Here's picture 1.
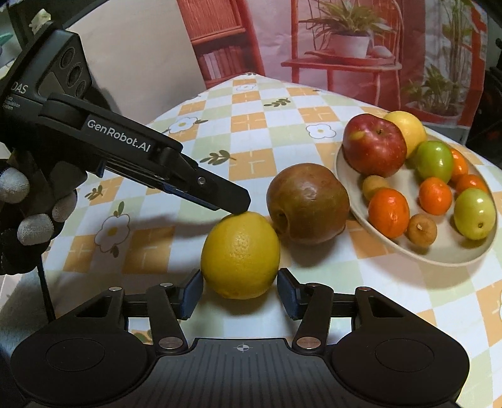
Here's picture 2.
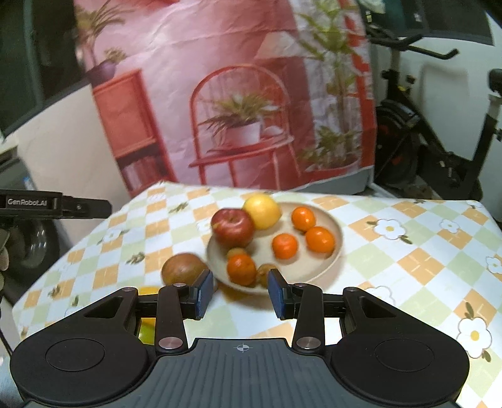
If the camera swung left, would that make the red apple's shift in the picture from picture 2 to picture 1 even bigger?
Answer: Yes
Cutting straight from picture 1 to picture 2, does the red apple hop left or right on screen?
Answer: Left
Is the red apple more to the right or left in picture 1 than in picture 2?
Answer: Right
